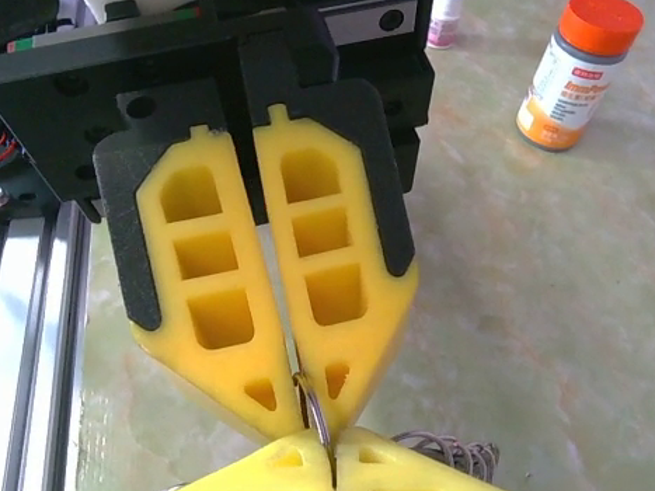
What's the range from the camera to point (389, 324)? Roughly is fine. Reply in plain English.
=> Approximately 10 cm.
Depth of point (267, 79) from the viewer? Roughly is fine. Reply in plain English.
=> Point (267, 79) sits about 11 cm away.
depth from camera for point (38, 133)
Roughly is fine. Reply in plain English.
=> 12 cm from the camera.
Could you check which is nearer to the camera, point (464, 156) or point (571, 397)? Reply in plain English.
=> The closer one is point (571, 397).
